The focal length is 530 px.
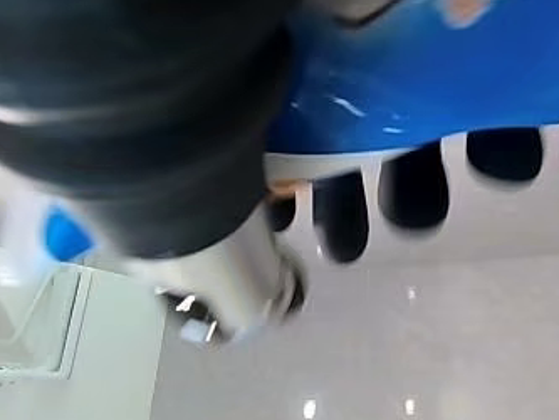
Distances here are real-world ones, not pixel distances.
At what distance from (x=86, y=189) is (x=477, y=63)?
66 mm

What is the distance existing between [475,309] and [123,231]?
1562 mm

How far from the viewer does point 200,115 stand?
0.243 ft

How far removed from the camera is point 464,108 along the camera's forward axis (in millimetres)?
98

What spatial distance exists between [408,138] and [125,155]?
55 millimetres

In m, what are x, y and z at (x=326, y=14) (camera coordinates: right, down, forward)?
(0.008, -0.032, 0.085)

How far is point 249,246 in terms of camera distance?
13.7 cm

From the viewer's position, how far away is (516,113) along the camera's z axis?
97mm

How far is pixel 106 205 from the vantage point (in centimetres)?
8.4

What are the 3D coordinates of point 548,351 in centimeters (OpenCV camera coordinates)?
(74.2, 39.3, 137.0)

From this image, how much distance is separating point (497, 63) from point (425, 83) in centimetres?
1.3

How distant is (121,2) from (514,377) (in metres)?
1.588

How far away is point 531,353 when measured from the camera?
4.570 ft

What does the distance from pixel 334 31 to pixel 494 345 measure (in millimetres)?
1554

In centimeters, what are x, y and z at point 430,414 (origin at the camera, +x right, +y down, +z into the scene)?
(44.7, 60.6, 151.4)

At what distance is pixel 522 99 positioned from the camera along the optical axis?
94 millimetres

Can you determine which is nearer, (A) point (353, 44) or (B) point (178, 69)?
(B) point (178, 69)

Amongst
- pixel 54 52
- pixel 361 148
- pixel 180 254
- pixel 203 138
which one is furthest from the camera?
pixel 180 254

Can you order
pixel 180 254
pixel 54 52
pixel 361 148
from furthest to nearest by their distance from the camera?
1. pixel 180 254
2. pixel 361 148
3. pixel 54 52

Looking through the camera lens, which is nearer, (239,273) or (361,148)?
(361,148)

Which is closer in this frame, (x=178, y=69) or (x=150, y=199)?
(x=178, y=69)

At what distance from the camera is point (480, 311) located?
4.903ft

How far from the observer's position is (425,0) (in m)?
0.080
